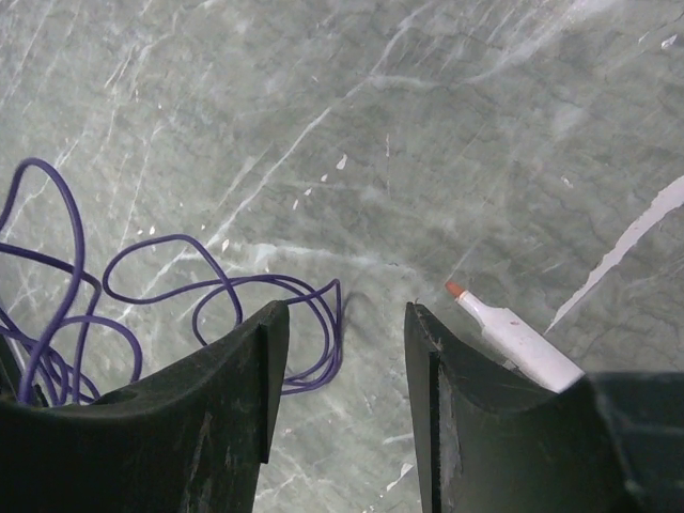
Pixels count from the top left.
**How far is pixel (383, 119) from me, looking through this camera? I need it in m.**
0.178 m

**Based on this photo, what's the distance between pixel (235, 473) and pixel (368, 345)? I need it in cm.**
10.4 cm

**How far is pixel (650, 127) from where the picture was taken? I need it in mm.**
125 mm

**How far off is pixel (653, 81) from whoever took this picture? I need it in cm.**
12.4 cm

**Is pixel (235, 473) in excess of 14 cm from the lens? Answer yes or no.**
No

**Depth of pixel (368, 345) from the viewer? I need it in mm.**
188 mm

